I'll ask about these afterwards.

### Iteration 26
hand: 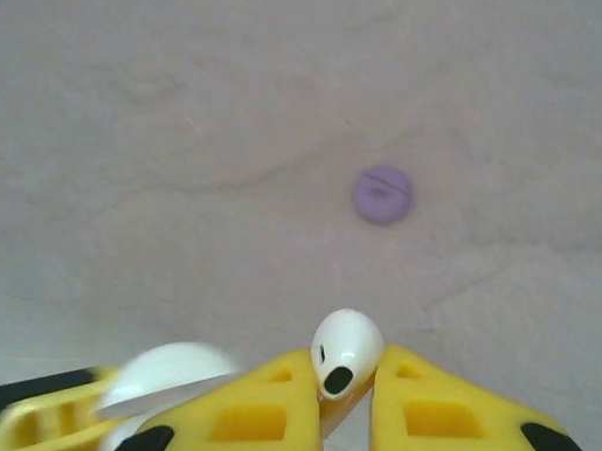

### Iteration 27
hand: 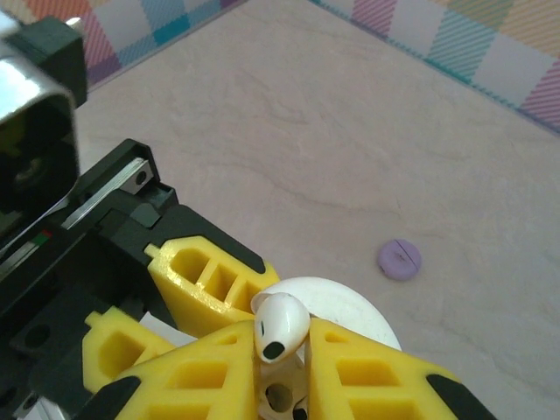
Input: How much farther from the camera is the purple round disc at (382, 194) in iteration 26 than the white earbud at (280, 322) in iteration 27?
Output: 30.6 centimetres

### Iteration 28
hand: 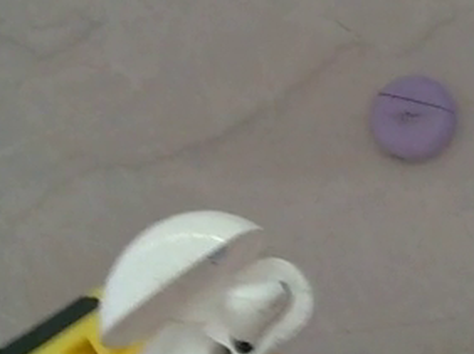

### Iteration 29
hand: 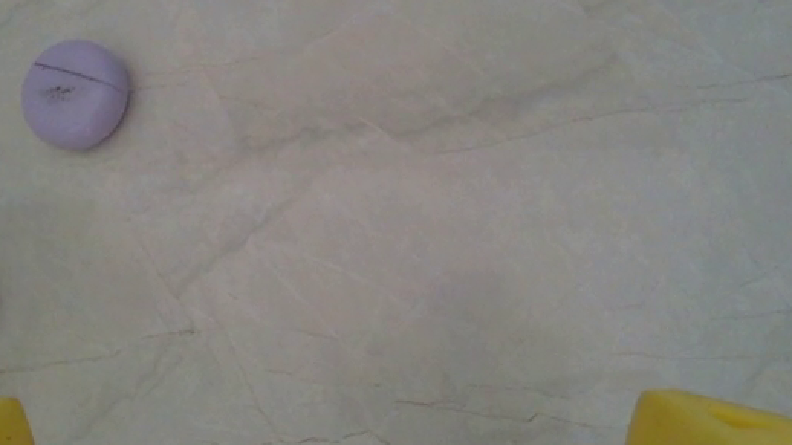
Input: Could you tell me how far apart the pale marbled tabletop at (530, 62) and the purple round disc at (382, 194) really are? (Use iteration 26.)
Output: 18.5 centimetres
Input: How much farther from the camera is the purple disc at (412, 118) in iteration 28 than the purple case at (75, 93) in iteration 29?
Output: 11.8 centimetres
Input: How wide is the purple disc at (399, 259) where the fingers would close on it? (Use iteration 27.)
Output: 5.0 centimetres
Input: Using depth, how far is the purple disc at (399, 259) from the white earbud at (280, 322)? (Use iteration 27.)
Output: 35.8 centimetres
